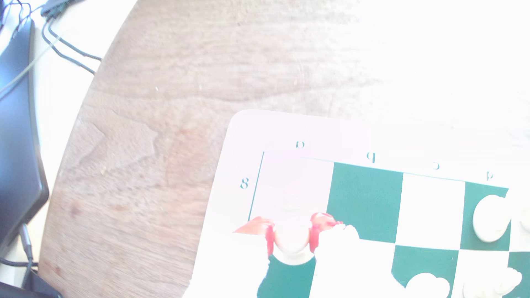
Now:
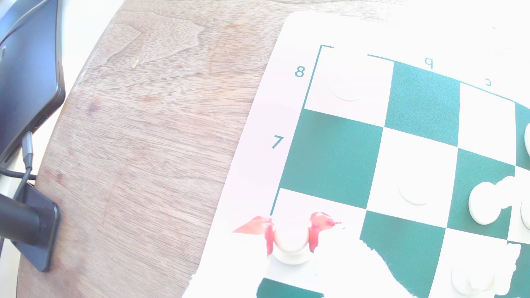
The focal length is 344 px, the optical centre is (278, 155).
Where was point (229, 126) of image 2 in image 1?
[188, 238]
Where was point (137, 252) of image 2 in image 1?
out of view
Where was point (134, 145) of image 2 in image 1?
[114, 250]
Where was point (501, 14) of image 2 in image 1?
[463, 72]
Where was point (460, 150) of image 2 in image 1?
[397, 246]
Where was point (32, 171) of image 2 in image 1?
[34, 260]
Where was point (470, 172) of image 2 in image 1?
[407, 266]
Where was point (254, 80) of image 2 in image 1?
[205, 193]
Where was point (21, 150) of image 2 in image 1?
[19, 237]
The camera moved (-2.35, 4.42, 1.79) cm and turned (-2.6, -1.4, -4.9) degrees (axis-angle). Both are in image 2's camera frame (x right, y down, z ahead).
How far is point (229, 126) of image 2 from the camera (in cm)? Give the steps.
Same point in image 1: (188, 238)
Lens distortion: too large to triangulate
Estimated depth ≈ 15.1 cm
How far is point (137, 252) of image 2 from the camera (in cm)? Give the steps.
Same point in image 1: out of view, so can't triangulate
Estimated depth ≈ 13.8 cm
